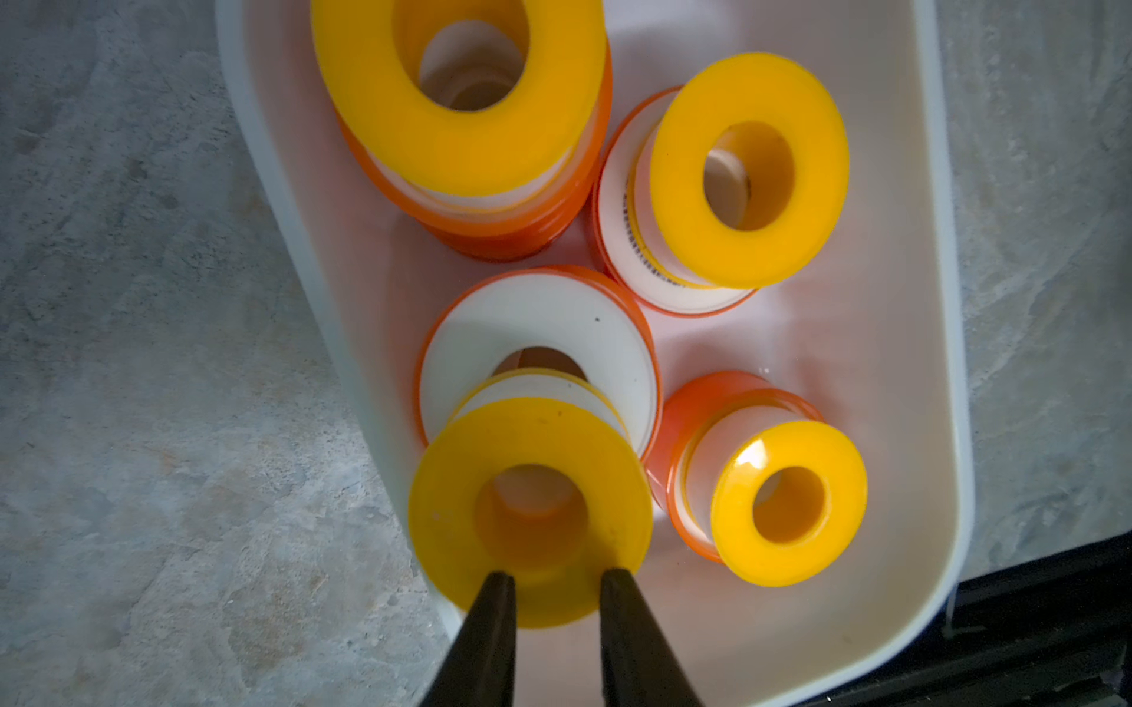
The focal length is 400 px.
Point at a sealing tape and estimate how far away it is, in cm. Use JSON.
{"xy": [740, 430], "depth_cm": 13.8}
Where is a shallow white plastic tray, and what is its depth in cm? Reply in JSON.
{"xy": [851, 334], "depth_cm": 15.2}
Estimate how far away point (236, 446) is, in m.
0.163
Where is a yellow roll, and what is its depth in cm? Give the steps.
Pixel: (461, 153)
Opposite edges: (332, 98), (596, 98)
Apparent size = 596 - 332 = 264 px
True size ≈ 5.5 cm
Depth = focal length * true size / apparent size = 400 * 5.5 / 264 = 8.3 cm
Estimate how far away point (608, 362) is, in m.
0.112
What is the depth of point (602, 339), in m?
0.111
